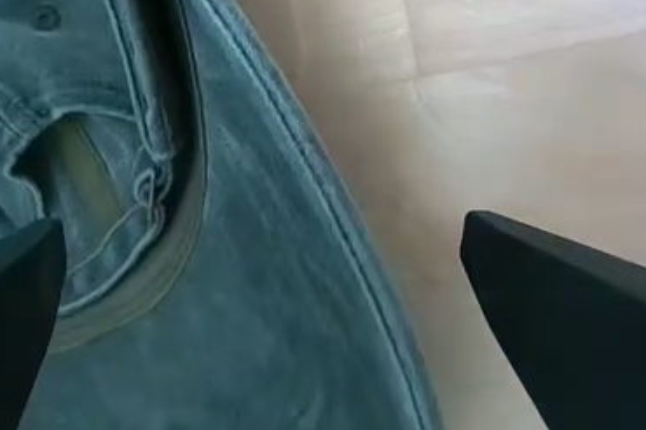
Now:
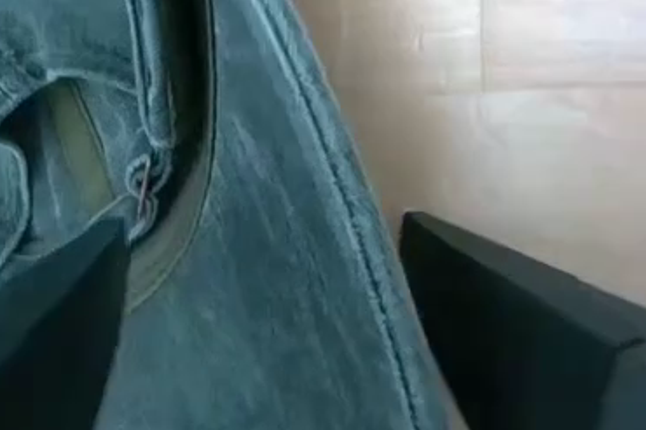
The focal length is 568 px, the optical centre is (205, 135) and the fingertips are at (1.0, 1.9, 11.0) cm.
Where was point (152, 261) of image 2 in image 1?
[166, 260]
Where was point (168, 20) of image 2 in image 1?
[155, 53]
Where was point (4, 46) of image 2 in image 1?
[12, 93]
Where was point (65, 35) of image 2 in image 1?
[64, 77]
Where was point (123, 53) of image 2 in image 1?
[117, 86]
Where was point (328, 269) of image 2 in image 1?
[310, 234]
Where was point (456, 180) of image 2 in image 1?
[406, 151]
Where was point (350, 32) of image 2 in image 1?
[306, 42]
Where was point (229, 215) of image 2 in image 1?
[227, 208]
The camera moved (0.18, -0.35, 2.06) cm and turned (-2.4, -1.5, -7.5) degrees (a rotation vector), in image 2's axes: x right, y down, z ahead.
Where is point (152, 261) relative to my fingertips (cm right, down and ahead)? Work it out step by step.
Match in image 1: (166, 260)
Lens distortion: small
Corrected for the turn = (166, 260) rotated by (2.4, 1.5, 7.5) degrees = (167, 230)
Parallax in y = 230 - 261 = -31 px
Pixels from centre = 230 - 135 = 95 px
Depth = (focal length * move down - pixels from centre * move ahead) / parallax = (568 * (-0.35) - 95 * 2.06) / (-31) = (-198.8 - 195.7) / (-31) = -394.5 / (-31) = 12.7 cm
Right of the camera = (x - centre x) * depth / focal length = (152 - 205) * 12.7 / 568 = -1.2 cm
Down from the camera = (y - centre y) * depth / focal length = (261 - 135) * 12.7 / 568 = 2.8 cm
Offset = (right, down, depth) - fingertips = (-1.2, 2.8, 12.7) - (1.0, 1.9, 11.0) = (-2.2, 0.9, 1.7) cm
Between the fingers? maybe
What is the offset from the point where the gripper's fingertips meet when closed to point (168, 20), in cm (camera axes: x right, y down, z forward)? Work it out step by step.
Match in image 1: (155, 53)
Lens distortion: small
Corrected for the turn = (155, 53) rotated by (2.4, 1.5, 7.5) degrees = (182, 24)
Parallax in x = 182 - 168 = 14 px
Pixels from centre = 182 - 205 = -23 px
Depth = (focal length * move right - pixels from centre * move ahead) / parallax = (568 * 0.18 - (-23) * 2.06) / 14 = (102.24 - (-47.38)) / 14 = 149.62 / 14 = 10.7 cm
Right of the camera = (x - centre x) * depth / focal length = (168 - 205) * 10.7 / 568 = -0.7 cm
Down from the camera = (y - centre y) * depth / focal length = (20 - 135) * 10.7 / 568 = -2.2 cm
Offset = (right, down, depth) - fingertips = (-0.7, -2.2, 10.7) - (1.0, 1.9, 11.0) = (-1.7, -4.1, -0.3) cm
Between the fingers? no
